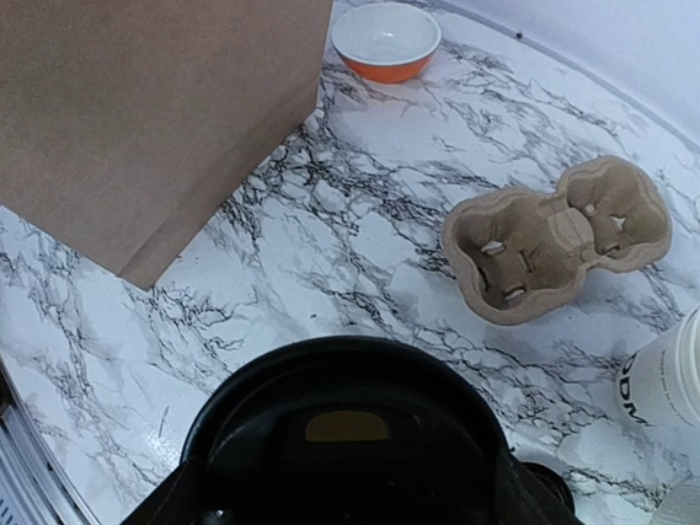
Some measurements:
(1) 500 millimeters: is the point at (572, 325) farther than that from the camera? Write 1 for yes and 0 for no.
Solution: 0
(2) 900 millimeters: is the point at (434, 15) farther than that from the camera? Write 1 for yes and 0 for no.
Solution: 0
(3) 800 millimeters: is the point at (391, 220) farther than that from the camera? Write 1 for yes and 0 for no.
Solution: 0
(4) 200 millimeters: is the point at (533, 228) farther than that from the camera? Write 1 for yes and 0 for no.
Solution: 1
